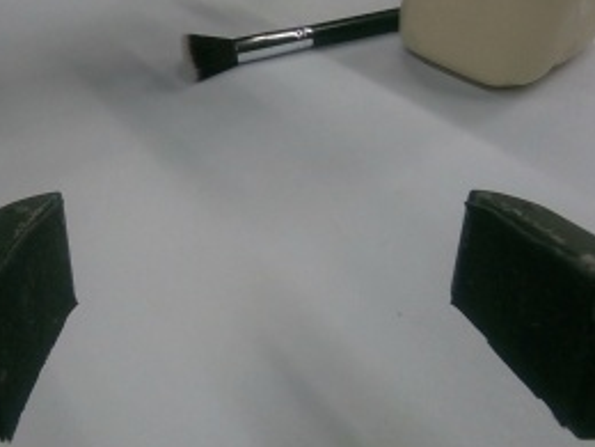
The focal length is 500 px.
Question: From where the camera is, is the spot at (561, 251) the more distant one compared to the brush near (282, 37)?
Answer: No

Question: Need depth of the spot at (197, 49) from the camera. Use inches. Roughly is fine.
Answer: Around 11 in

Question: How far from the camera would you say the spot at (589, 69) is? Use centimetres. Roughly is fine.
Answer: Around 27 cm

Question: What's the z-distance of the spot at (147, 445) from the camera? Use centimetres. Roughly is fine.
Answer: Around 15 cm

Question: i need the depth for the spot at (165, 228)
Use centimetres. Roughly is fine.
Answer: Around 22 cm

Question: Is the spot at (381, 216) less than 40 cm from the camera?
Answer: Yes

